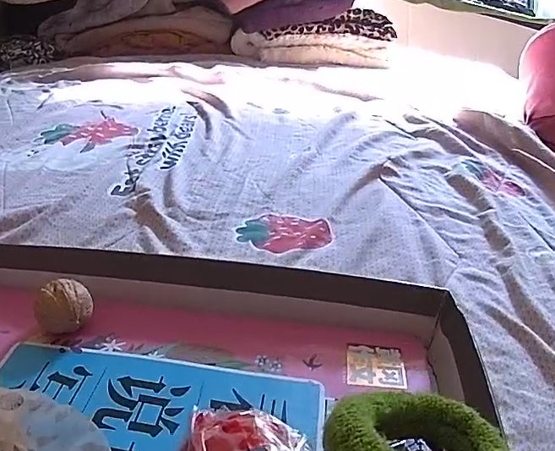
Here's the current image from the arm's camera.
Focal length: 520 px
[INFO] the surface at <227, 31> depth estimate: 1186 mm.
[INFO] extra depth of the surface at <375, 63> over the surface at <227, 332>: 887 mm.
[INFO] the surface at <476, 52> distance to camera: 2618 mm.
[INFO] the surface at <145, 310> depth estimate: 291 mm.
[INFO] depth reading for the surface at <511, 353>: 292 mm.
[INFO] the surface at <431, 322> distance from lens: 291 mm.
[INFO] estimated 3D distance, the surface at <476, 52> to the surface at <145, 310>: 2815 mm.
